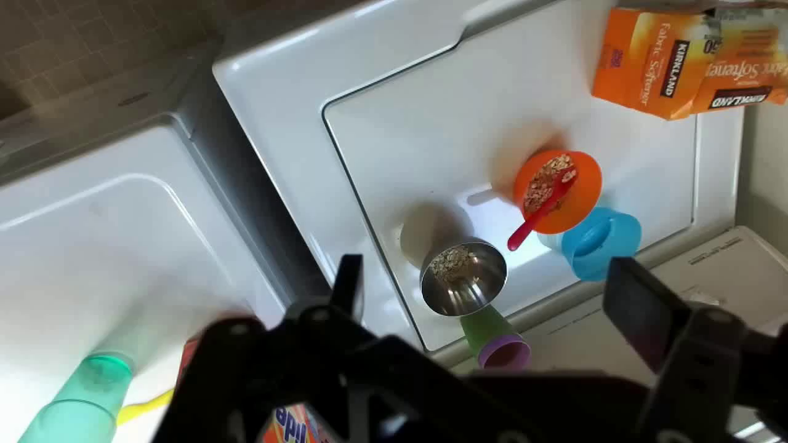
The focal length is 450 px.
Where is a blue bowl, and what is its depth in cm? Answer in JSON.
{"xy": [609, 246], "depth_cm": 69.0}
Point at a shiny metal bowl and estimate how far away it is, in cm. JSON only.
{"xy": [471, 295], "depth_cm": 65.0}
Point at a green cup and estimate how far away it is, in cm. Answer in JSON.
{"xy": [483, 326], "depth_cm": 67.8}
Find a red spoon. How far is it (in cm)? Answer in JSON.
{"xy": [542, 211], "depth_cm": 61.8}
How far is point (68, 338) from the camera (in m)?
0.56
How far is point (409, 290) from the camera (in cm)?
65.4
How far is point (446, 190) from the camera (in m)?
0.59
